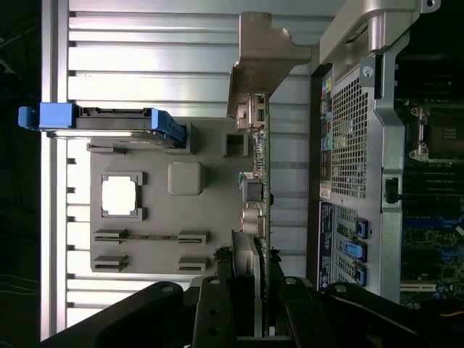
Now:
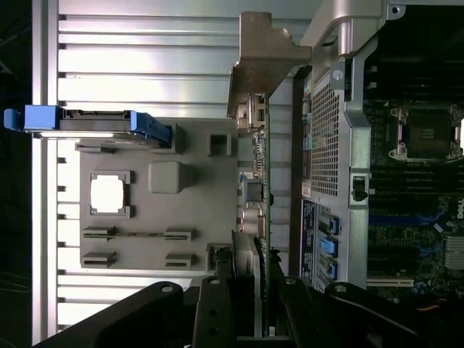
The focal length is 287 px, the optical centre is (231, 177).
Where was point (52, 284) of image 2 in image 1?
[61, 288]
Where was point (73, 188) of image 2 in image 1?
[83, 190]
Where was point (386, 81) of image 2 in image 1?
[407, 79]
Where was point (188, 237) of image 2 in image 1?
[203, 240]
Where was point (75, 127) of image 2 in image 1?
[93, 126]
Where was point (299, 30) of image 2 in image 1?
[316, 27]
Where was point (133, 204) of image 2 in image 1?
[145, 206]
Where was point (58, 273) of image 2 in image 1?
[67, 277]
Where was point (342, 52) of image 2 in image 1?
[373, 48]
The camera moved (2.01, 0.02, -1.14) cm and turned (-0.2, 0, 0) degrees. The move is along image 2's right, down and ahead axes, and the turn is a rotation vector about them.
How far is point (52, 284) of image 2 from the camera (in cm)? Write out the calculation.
In image 1: (61, 288)
Lens distortion: small
Without the rotation = (61, 288) rotated by (0.2, 0, 0) degrees = (61, 287)
Disparity in x = 61 - 52 = 9 px, too small to triangulate
Estimated depth ≈ 40.3 cm
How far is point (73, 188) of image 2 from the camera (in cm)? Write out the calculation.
In image 1: (83, 190)
Lens distortion: small
Without the rotation = (83, 190) rotated by (0.2, 0, 0) degrees = (83, 189)
Disparity in x = 83 - 73 = 10 px
Pixels from centre = 83 - 231 = -148 px
Depth = (focal length × move right - pixels from centre × move ahead) / disparity = (287 × 2.01 - (-148) × (-1.14)) / 10 = (576.87 - 168.72) / 10 = 408.15 / 10 = 40.8 cm
